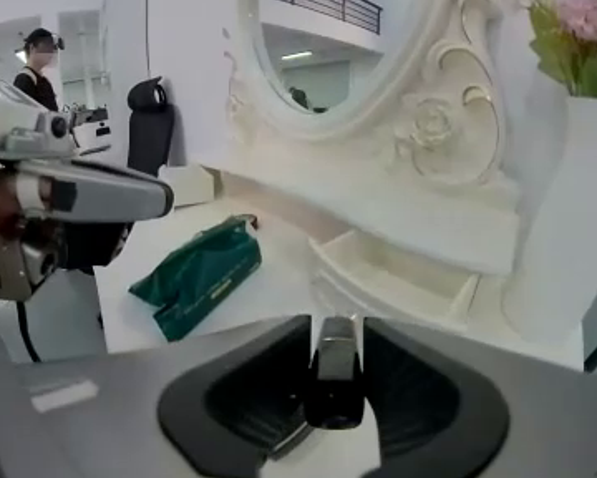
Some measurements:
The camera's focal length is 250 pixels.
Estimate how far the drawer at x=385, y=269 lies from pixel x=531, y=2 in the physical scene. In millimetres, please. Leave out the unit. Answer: 314
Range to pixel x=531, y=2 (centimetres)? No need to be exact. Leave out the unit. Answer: 9
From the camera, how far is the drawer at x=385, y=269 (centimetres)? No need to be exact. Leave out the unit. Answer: 30
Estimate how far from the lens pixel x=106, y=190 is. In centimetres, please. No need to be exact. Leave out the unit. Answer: 14
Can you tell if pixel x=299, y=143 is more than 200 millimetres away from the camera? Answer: Yep
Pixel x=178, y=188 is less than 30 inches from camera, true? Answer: Yep
